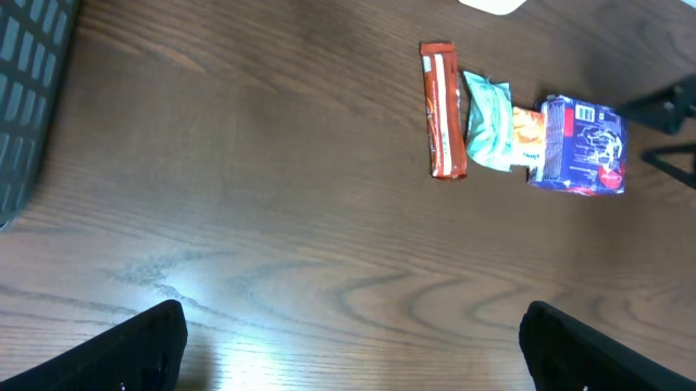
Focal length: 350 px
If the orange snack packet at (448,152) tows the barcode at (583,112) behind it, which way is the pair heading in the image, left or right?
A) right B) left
B
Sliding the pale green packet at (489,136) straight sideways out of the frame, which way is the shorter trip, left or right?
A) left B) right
B
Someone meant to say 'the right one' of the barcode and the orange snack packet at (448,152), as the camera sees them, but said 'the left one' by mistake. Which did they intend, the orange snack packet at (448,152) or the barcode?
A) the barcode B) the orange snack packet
A
